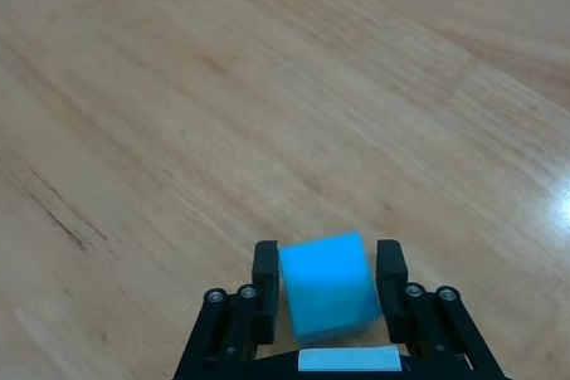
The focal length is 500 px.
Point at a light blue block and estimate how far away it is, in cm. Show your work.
Location: (332, 301)
Opposite edges: (319, 240), (340, 336)
Apparent size = √((340 - 319)² + (336 - 240)²) = 98 px
True size ≈ 3.2 cm
Depth = focal length × true size / apparent size = 500 × 3.2 / 98 = 16.3 cm
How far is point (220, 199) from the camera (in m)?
0.217
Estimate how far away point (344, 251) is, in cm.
17.4
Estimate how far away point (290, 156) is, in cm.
22.7
